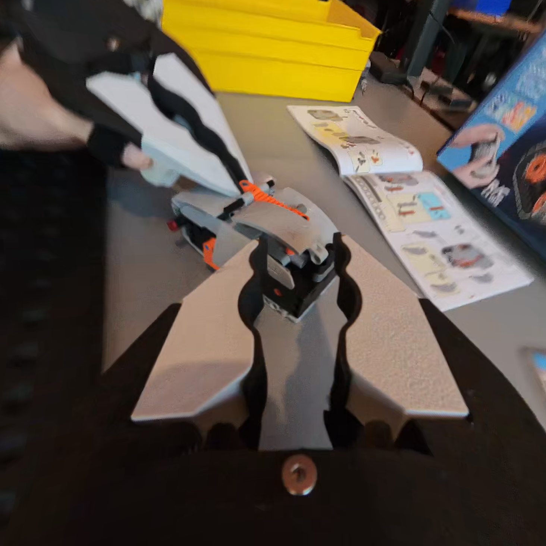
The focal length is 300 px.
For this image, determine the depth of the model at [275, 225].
Close to 174 mm.

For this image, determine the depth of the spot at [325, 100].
Close to 472 mm.

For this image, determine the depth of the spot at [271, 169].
Close to 332 mm.

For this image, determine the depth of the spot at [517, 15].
Close to 1960 mm.

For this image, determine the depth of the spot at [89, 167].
Close to 270 mm.

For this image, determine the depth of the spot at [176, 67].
Close to 205 mm.

